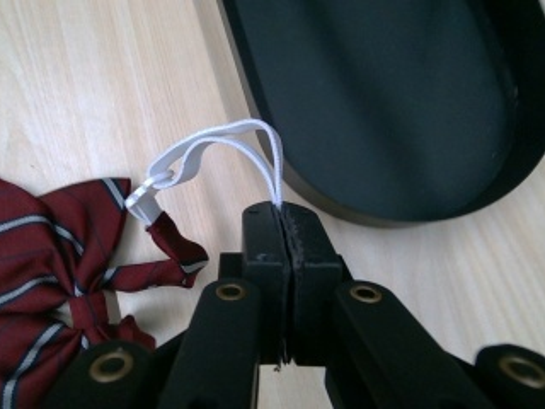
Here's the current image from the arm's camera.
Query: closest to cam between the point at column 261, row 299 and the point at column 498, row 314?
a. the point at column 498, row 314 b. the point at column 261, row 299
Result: b
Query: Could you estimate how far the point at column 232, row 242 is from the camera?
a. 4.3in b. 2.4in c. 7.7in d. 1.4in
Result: c
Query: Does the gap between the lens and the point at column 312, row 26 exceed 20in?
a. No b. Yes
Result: a
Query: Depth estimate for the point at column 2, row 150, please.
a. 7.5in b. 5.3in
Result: a
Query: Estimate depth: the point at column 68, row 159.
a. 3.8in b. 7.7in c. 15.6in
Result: b
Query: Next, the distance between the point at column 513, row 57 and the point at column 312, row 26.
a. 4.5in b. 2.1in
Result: a
